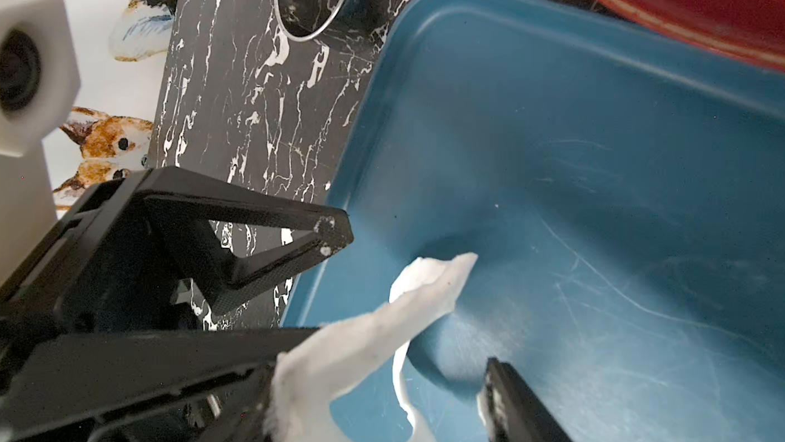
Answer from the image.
Determine if the end effector, advanced 9 centimetres along its pointing direction, would still be short of the blue tray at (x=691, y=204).
=> No
which way to nudge the arm for the blue tray, left or right
=> Right
in the cam frame, jaws up or down toward the blue tray
=> Up
